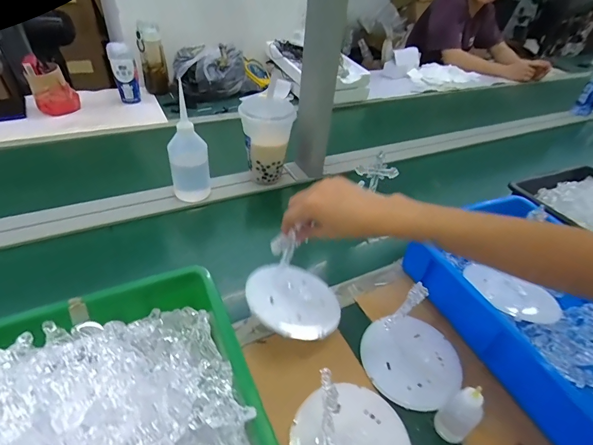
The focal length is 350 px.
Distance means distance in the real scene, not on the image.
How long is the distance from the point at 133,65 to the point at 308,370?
990 millimetres

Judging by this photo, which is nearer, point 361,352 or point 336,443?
point 336,443

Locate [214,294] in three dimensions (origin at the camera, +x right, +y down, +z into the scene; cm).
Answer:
(-9.8, 8.7, 41.8)

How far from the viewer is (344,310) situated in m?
0.541

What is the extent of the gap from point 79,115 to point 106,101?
9.5 cm

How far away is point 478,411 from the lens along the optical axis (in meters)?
0.355

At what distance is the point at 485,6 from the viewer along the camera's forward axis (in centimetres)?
209.2

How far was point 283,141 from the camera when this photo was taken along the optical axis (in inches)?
28.63

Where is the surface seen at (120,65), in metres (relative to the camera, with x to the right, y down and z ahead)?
(-0.506, -0.453, 1.002)

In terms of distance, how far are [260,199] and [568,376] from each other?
2.016 ft

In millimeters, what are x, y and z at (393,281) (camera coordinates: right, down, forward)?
(164, 101, 591)

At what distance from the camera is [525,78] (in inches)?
69.34

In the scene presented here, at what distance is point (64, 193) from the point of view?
38.09 inches

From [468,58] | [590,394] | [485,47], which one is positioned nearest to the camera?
[590,394]

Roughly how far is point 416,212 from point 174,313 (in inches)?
12.07

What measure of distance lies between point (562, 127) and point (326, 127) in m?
0.965

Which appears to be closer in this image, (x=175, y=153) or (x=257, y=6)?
(x=175, y=153)

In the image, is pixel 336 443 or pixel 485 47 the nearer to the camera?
pixel 336 443

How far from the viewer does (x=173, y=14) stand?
1.445m

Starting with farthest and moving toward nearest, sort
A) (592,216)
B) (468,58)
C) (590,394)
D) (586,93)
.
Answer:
(468,58)
(586,93)
(592,216)
(590,394)

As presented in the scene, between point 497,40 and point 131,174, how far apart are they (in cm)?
222.7

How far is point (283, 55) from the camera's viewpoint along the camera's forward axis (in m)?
1.260

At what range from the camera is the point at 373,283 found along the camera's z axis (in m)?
0.582
